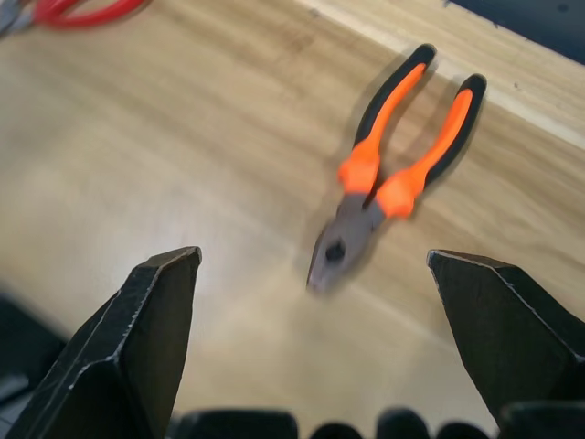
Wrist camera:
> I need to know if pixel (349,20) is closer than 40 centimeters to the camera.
Yes.
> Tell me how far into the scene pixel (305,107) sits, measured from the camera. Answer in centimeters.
21.5 centimeters.
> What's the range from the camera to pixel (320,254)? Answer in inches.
7.0 inches.
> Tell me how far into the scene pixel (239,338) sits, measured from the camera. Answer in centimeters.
17.7 centimeters.
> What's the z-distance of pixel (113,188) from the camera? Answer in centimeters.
19.8 centimeters.
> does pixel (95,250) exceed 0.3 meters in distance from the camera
No.
